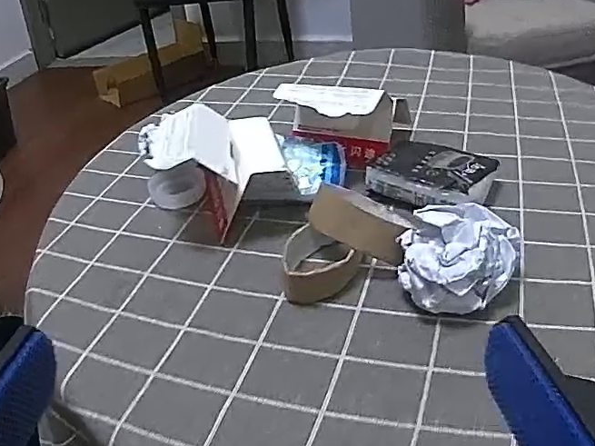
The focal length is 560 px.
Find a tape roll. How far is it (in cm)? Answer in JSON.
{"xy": [177, 188], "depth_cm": 38.0}
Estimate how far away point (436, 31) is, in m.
1.02
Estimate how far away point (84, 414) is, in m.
0.23
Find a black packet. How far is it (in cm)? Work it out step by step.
Position in the image: (434, 173)
Opposite edges: (367, 168), (491, 187)
Apparent size = √((491 - 367)² + (187 - 168)²) = 125 px
Physical size ≈ 7.8 cm
Depth = focal length × physical size / apparent size = 560 × 7.8 / 125 = 34.9 cm
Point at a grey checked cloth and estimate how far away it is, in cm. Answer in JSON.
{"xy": [361, 418], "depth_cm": 21.4}
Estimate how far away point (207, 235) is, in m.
0.34
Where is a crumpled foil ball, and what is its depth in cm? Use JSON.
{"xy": [461, 259], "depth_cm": 24.3}
